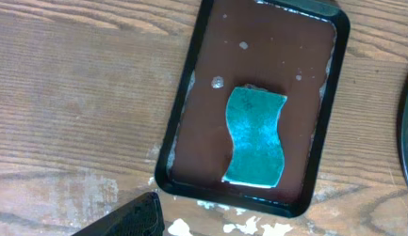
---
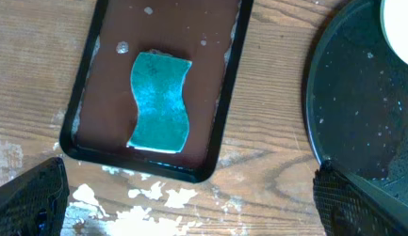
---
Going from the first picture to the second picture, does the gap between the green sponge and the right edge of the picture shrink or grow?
Grow

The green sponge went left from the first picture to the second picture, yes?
Yes

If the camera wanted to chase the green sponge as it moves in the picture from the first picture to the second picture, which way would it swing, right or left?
Left

